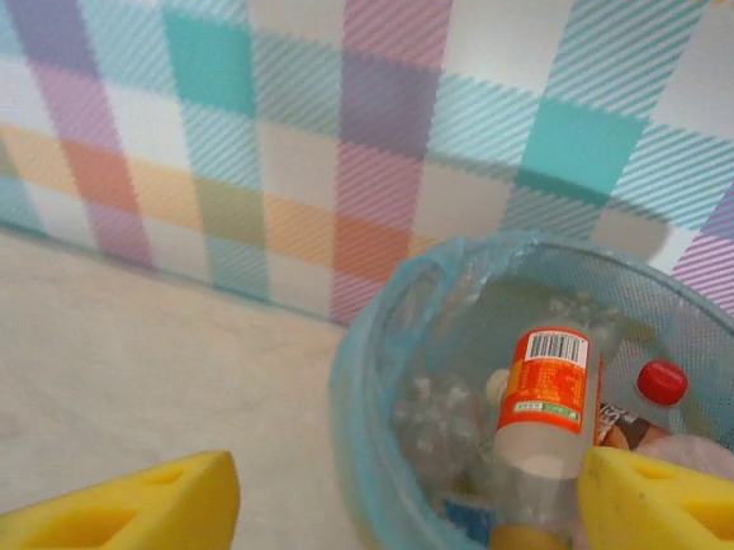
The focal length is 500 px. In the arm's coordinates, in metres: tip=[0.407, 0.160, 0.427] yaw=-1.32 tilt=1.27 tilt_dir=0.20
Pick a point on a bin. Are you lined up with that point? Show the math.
Bin: pixel (361, 364)
Where the gripper would land if it went straight down: below the picture
Offset right in the picture ~ -0.005 m
Offset up in the picture ~ 0.121 m
Picture right, in the arm's axes = (cos(yaw), sin(yaw)) = (cos(-1.32), sin(-1.32)) = (0.248, -0.969)
Picture up, in the arm's axes = (-sin(yaw), cos(yaw)) = (0.969, 0.248)
Move = offset right * picture right + offset up * picture up = -0.005 * (0.248, -0.969) + 0.121 * (0.969, 0.248) = (0.116, 0.035) m
New position = tip + move = (0.407, 0.160) + (0.116, 0.035) = (0.523, 0.195) m
Distance to move = sqrt(0.116**2 + 0.035**2) = 0.121 m
Lined up (within 0.02 m)? 0.121 >= 0.02, so no
